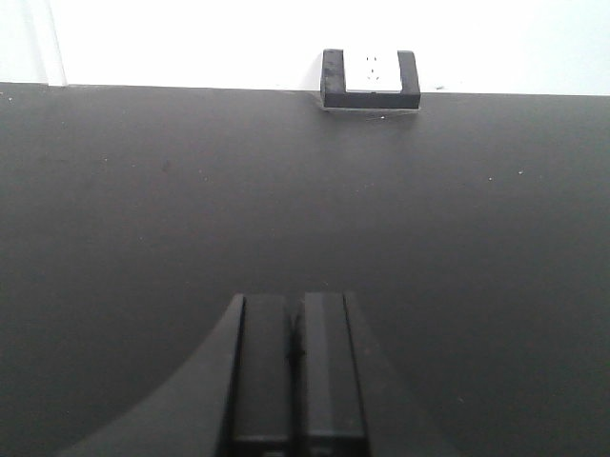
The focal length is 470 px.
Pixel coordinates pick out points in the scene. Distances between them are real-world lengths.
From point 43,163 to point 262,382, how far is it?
53.4cm

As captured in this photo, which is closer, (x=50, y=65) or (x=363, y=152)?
(x=363, y=152)

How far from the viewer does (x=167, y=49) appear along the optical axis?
0.762m

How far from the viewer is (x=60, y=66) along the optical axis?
2.508 feet

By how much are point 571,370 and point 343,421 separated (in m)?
0.283

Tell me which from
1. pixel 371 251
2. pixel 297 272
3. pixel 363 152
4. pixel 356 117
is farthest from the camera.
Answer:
pixel 356 117

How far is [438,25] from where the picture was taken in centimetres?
74.9

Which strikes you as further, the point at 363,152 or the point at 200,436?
the point at 363,152

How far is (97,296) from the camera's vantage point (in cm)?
34.5

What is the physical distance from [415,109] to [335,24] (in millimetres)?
187

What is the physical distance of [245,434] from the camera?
76mm

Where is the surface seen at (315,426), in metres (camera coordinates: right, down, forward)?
(0.003, 0.035, 0.075)

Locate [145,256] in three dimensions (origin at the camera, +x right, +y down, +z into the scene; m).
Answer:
(-0.122, 0.041, 0.387)

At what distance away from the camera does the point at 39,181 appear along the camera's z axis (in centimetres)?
49.8

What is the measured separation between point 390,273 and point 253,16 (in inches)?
20.65

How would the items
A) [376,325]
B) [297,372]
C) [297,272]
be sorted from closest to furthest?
[297,372]
[376,325]
[297,272]

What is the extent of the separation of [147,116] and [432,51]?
0.464 metres

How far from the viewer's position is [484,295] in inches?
13.98

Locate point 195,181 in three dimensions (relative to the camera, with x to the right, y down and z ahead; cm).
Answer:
(-10.5, -2.8, 50.5)

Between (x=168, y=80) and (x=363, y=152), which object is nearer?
(x=363, y=152)

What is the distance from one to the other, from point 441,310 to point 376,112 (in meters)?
0.426

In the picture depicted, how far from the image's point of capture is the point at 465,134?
0.637m

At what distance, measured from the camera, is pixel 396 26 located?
74.9cm
